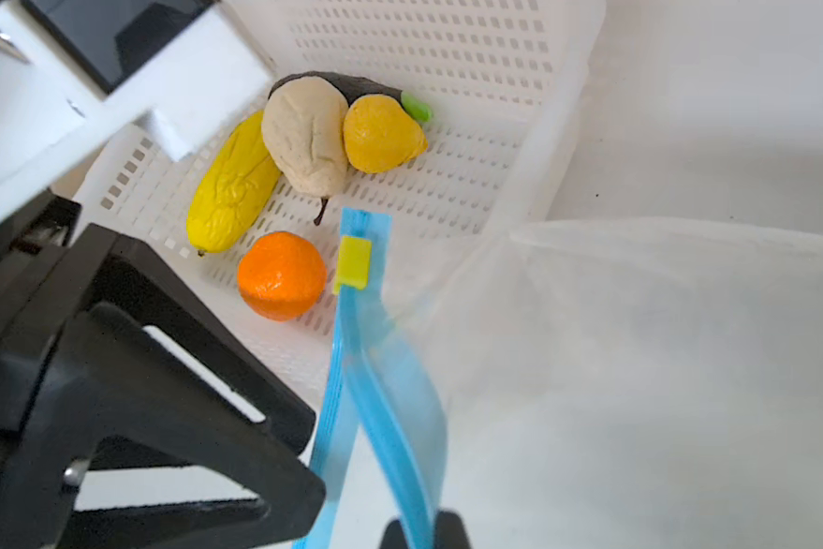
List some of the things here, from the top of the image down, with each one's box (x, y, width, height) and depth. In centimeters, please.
beige round vegetable: [262, 76, 86, 126]; 45.0 cm
yellow lemon: [343, 95, 84, 79]; 44.3 cm
orange fruit: [237, 231, 91, 90]; 42.0 cm

